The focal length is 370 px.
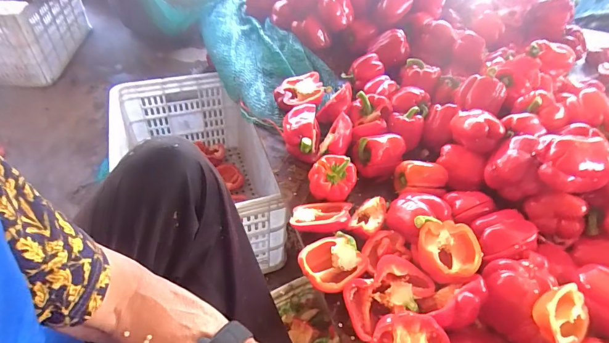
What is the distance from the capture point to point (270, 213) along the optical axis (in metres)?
0.784

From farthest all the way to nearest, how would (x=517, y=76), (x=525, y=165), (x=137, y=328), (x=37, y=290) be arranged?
(x=517, y=76) → (x=525, y=165) → (x=137, y=328) → (x=37, y=290)

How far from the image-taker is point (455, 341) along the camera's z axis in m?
0.511

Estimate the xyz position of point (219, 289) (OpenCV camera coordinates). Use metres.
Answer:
(-0.107, 0.148, 0.464)

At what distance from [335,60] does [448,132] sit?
2.131ft

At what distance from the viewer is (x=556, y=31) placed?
3.660 ft

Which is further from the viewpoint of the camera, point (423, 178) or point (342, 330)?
point (423, 178)

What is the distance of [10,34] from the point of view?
125.5cm

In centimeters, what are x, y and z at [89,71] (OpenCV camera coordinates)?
(-84.8, -39.4, 145.5)

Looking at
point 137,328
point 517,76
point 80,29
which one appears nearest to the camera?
point 137,328

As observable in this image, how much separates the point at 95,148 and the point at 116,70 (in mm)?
461

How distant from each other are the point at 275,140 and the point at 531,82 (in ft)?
1.933

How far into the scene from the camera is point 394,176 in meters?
0.690

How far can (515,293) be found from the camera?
49.2 cm

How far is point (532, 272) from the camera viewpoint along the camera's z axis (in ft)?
1.650

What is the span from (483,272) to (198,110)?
88.3 cm

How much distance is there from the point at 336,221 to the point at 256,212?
0.228m

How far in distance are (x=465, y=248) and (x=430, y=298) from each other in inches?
3.47

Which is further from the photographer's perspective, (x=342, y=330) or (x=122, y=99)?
(x=122, y=99)

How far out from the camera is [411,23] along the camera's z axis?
1074 mm

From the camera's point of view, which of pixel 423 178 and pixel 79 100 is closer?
pixel 423 178

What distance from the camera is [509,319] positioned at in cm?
49.9

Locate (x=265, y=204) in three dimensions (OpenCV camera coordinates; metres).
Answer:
(-0.079, 0.066, 0.745)
